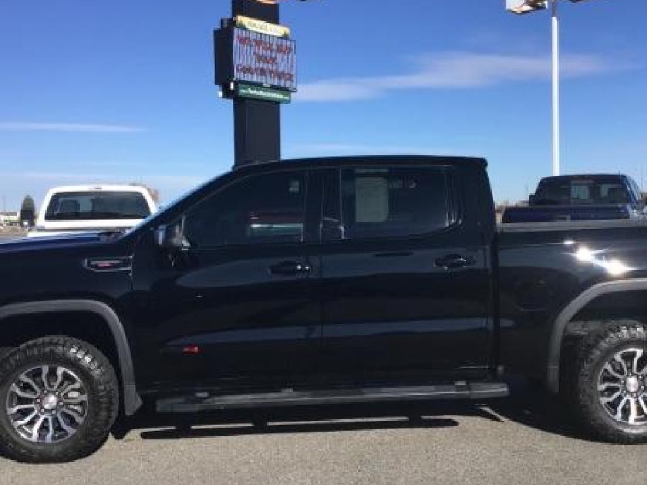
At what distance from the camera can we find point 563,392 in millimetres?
5294

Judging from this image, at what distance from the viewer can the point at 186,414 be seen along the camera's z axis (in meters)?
6.16

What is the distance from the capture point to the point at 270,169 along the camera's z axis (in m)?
5.34

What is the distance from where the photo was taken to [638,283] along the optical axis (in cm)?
505

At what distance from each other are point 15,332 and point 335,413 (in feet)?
7.82

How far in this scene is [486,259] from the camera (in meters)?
5.13

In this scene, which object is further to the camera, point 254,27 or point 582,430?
point 254,27

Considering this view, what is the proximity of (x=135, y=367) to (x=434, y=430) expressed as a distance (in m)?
2.13

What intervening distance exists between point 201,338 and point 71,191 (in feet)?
24.5

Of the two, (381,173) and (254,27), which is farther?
(254,27)

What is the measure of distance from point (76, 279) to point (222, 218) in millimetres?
986

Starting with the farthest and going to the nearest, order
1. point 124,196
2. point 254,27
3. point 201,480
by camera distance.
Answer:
point 254,27 → point 124,196 → point 201,480

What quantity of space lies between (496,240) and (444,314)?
608 mm

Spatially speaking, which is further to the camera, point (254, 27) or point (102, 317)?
point (254, 27)

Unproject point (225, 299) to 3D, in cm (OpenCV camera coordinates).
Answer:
(-62, 36, 500)

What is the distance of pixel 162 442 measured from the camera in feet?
18.0

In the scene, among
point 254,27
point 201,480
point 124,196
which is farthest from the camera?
point 254,27

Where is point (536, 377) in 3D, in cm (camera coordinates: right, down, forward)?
(144, 92, 523)

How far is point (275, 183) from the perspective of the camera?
17.4ft

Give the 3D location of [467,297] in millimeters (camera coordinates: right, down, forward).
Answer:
(948, 359, 5090)

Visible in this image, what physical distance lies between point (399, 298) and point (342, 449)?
1.09 m

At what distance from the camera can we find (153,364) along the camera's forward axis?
198 inches

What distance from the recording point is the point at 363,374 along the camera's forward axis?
16.8 ft
